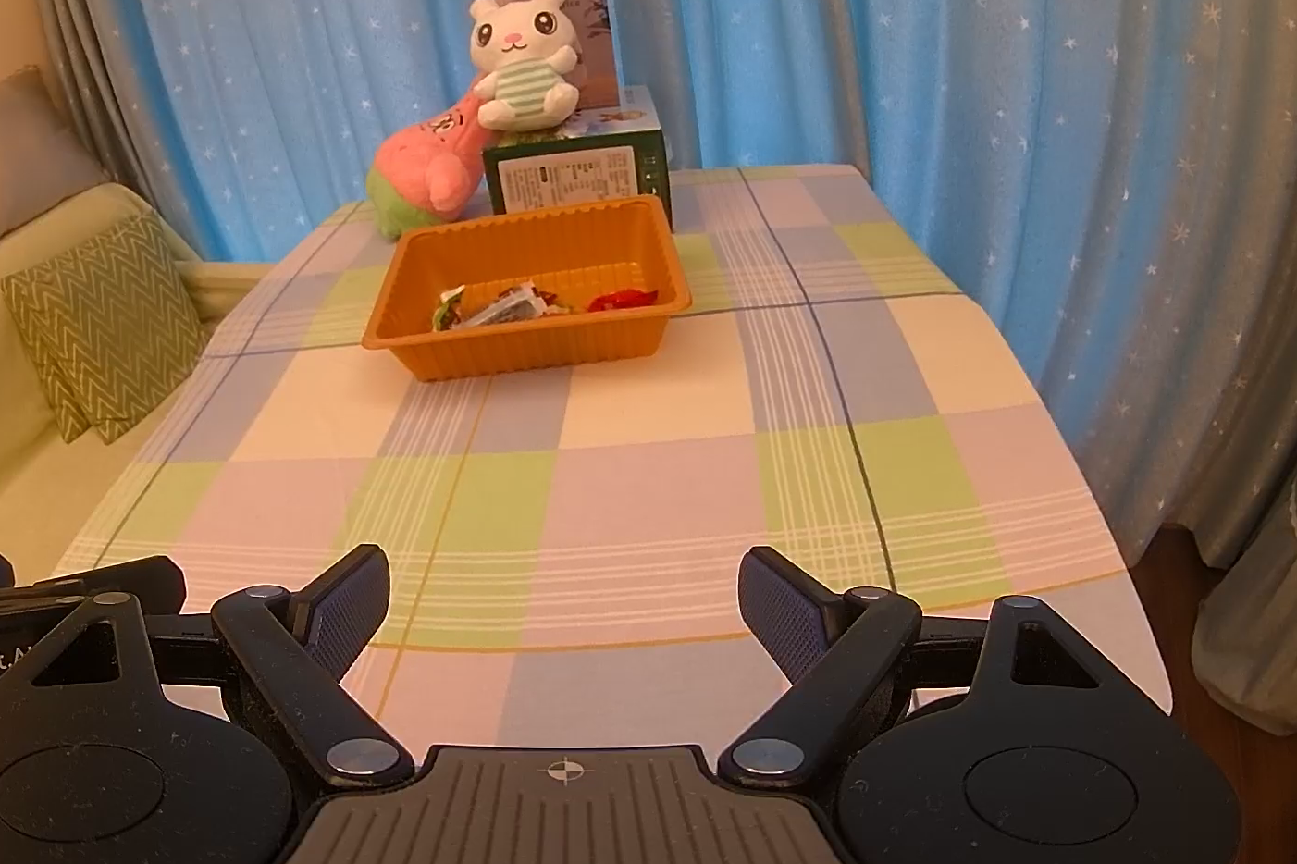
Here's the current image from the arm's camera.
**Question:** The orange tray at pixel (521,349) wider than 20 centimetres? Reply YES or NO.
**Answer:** YES

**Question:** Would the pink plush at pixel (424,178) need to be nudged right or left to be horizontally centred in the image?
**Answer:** right

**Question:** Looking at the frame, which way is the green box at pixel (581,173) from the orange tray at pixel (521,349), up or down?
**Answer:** up

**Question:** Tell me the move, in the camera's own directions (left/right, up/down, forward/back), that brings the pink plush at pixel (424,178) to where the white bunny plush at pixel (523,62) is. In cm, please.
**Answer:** right: 12.5, then up: 10.7, then back: 9.6

